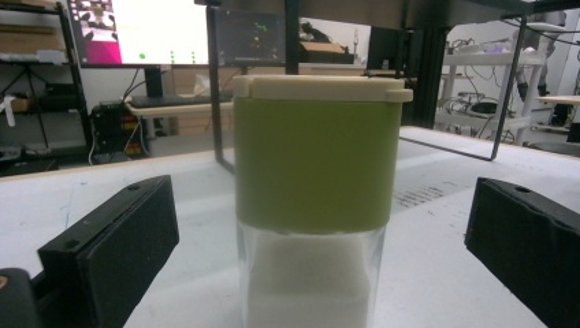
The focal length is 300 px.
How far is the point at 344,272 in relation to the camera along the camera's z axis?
11.4cm

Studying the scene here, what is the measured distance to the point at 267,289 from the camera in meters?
0.118

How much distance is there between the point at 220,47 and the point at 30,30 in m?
1.632

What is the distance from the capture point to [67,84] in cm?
242.3

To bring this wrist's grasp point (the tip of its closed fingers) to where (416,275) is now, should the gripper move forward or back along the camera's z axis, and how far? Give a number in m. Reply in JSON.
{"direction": "forward", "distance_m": 0.086}

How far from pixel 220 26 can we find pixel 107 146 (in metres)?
1.541

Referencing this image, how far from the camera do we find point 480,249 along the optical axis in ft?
0.276

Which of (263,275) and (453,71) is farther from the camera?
(453,71)

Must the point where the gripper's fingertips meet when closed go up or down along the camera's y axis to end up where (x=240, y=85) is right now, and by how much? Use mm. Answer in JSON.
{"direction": "up", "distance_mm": 33}

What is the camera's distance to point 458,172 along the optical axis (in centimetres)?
39.9

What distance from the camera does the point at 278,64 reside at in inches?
69.22

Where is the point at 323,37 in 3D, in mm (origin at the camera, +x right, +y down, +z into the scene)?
(345, -1329, 3095)

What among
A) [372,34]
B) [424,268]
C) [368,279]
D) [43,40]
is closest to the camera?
[368,279]

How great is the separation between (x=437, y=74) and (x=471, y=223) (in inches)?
61.78

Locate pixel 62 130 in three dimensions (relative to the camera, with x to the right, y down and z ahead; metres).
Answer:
(-1.947, -0.292, 2.513)

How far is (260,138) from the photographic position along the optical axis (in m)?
0.096

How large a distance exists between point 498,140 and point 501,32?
3744mm

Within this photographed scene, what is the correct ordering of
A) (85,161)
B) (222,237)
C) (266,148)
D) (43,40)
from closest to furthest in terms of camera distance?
(266,148)
(222,237)
(43,40)
(85,161)

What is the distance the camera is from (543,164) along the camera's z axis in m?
0.440

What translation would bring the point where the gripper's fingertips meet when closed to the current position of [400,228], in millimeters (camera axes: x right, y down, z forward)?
(85, 48, 142)

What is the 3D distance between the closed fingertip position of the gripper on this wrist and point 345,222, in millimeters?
19

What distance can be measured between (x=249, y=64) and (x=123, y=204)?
5.650 feet

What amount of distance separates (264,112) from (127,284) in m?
0.058

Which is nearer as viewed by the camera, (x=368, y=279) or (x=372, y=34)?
(x=368, y=279)

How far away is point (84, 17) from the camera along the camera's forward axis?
1199 mm

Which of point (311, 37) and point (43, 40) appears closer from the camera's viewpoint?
point (43, 40)

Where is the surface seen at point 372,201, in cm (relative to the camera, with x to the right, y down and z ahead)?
(2.8, 1.3, 10.3)
